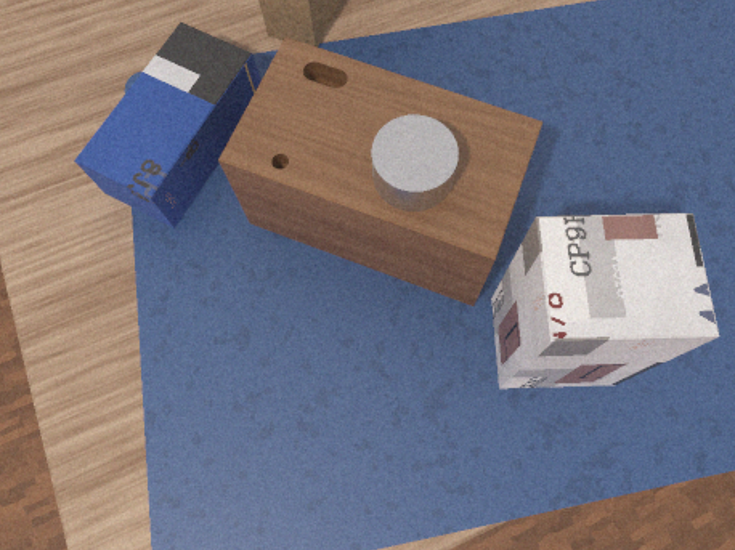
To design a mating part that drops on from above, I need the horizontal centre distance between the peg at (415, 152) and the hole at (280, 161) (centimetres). Approximately 5.8 cm
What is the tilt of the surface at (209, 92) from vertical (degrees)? Approximately 89 deg
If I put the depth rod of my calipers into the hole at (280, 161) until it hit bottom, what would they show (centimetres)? Approximately 0.9 cm
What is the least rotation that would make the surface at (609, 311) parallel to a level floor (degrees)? Approximately 0 deg
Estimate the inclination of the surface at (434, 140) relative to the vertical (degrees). Approximately 90 deg
